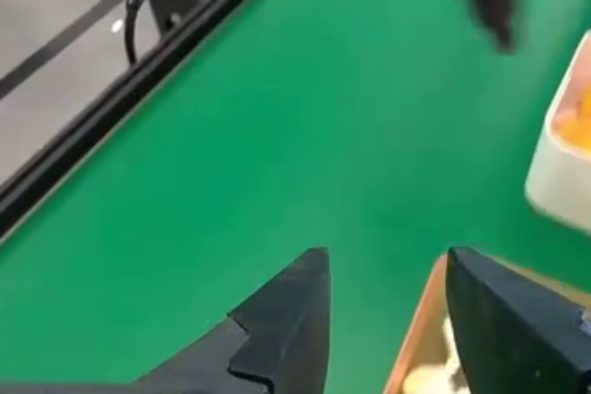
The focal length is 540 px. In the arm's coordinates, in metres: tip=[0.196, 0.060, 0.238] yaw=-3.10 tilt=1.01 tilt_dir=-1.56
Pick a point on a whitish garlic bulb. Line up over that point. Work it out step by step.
Whitish garlic bulb: at (427, 389)
Spot straight below the gripper: below the image
Offset right in the image ≈ 0.050 m
Offset up in the image ≈ 0.046 m
Image right, in the arm's axes = (cos(yaw), sin(yaw)) = (cos(-3.10), sin(-3.10)) = (-0.999, -0.042)
Image up, in the arm's axes = (-sin(yaw), cos(yaw)) = (0.042, -0.999)
Move = offset right × image right + offset up × image up = 0.050 × (-0.999, -0.042) + 0.046 × (0.042, -0.999) = (-0.048, -0.048) m
Goal = tip + move = (0.196, 0.060) + (-0.048, -0.048) = (0.148, 0.012) m
Distance to move = √((-0.048)² + (-0.048)²) = 0.068 m
Lined up before the move (within 0.02 m)? 0.068 ≥ 0.02, so no
